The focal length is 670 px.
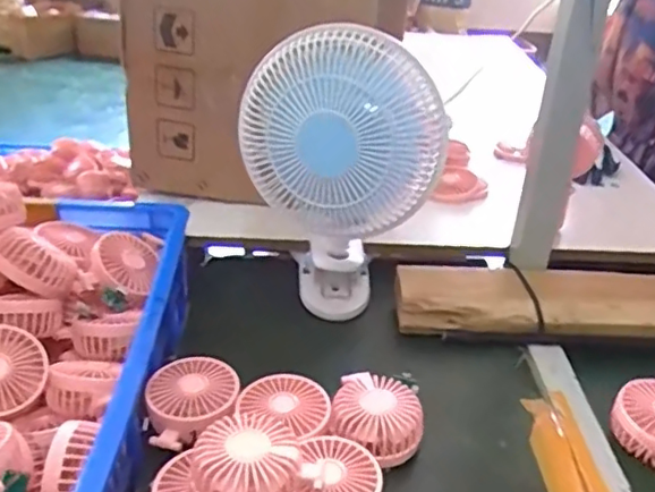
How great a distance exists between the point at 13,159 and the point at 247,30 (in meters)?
1.155

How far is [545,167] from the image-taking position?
0.745 meters

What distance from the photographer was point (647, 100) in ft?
3.714

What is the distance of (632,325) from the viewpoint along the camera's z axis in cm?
75.7

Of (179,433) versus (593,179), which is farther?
(593,179)

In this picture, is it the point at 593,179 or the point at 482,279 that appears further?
the point at 593,179

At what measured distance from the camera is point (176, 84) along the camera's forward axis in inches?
32.72

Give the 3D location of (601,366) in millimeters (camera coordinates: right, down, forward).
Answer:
(316, 140, 771)

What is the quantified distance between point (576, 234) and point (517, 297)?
278 millimetres

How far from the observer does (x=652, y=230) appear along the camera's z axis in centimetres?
100.1

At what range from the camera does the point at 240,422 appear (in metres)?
0.544

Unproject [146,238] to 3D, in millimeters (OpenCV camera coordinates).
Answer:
(-222, -9, 820)

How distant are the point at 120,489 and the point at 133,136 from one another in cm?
46.4

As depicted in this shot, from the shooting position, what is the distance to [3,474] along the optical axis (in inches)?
18.53

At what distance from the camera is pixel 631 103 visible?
3.801ft

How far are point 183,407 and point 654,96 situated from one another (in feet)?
3.091

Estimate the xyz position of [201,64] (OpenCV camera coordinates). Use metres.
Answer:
(-0.161, -0.232, 0.852)

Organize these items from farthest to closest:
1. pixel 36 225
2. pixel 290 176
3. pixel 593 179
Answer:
pixel 593 179 > pixel 36 225 > pixel 290 176

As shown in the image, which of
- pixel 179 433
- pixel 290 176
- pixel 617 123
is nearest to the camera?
pixel 179 433

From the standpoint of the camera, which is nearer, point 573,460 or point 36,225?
point 573,460

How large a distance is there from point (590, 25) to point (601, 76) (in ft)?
1.967

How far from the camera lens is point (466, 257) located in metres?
0.866

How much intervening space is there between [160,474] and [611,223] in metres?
0.758
